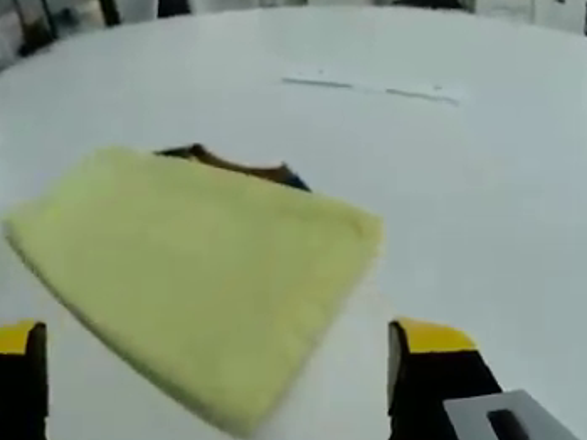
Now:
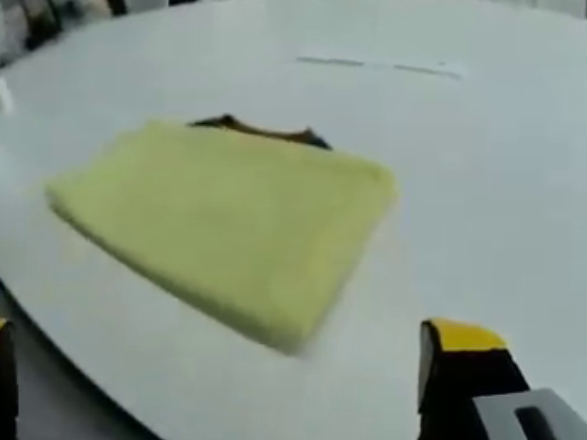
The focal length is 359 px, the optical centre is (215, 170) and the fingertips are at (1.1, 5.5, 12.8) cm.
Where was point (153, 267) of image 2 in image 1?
[100, 322]
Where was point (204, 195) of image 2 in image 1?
[162, 240]
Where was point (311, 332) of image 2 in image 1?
[270, 415]
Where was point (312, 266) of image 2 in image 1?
[274, 336]
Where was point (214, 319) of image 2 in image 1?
[162, 391]
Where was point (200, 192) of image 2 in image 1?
[159, 235]
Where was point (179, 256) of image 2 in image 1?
[127, 311]
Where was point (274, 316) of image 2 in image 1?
[228, 394]
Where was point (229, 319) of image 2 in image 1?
[178, 394]
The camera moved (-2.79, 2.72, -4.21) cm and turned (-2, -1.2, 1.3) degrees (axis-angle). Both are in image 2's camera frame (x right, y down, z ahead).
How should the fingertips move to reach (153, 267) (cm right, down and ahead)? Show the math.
Same point in image 1: (100, 322)
Lens distortion: too large to triangulate
Depth by eye ≈ 29.7 cm
Right of the camera ≈ -5.3 cm
Down from the camera ≈ 8.4 cm
Offset = (right, down, depth) - fingertips = (-5.3, 8.4, 29.7) - (1.1, 5.5, 12.8) = (-6.4, 2.9, 16.9) cm
Between the fingers? no
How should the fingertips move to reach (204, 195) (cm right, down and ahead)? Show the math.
Same point in image 1: (162, 240)
Lens distortion: small
Corrected for the turn = (162, 240) rotated by (2, 1.2, -1.3) degrees = (171, 228)
Shift in x = 171 - 204 = -33 px
Pixels from centre = 171 - 215 = -44 px
Depth = (focal length · move right - pixels from centre · move ahead) / shift = (359 · (-2.79) - (-44) · (-4.21)) / (-33) = (-1001.61 - 185.24) / (-33) = -1186.85 / (-33) = 36.0 cm
Right of the camera = (x - centre x) · depth / focal length = (204 - 215) · 36.0 / 359 = -1.1 cm
Down from the camera = (y - centre y) · depth / focal length = (195 - 170) · 36.0 / 359 = 2.5 cm
Offset = (right, down, depth) - fingertips = (-1.1, 2.5, 36.0) - (1.1, 5.5, 12.8) = (-2.2, -3.0, 23.2) cm
Between the fingers? no
